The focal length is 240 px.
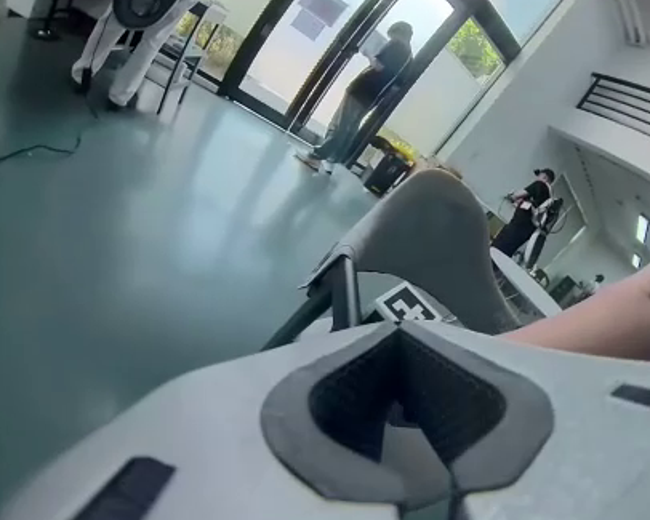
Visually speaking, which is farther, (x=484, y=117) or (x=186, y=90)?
(x=484, y=117)

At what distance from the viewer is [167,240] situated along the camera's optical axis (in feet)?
3.03

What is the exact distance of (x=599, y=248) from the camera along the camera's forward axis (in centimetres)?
344.0

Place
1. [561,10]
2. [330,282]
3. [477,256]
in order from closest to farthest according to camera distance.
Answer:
[330,282] → [477,256] → [561,10]

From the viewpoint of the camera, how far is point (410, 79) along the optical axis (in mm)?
2043

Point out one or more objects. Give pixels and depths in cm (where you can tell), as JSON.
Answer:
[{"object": "grey chair", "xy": [431, 236], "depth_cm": 50.4}, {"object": "grey-green floor", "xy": [71, 260]}]

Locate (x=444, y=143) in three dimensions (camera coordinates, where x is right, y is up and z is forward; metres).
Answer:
(1.481, 1.470, 2.564)

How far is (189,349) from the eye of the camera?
743 mm

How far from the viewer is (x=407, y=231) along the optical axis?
48.2cm

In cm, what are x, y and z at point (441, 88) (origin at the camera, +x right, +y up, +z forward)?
(127.8, 198.4, 212.3)

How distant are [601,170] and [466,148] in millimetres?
2630

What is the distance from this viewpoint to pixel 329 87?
2.14 metres

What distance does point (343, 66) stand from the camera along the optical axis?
1.99 meters

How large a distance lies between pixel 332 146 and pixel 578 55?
11.857ft

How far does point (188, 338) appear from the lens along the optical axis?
761 millimetres

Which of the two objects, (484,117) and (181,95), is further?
(484,117)

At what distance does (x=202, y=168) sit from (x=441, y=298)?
1.39 meters

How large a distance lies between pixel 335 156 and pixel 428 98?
1375mm
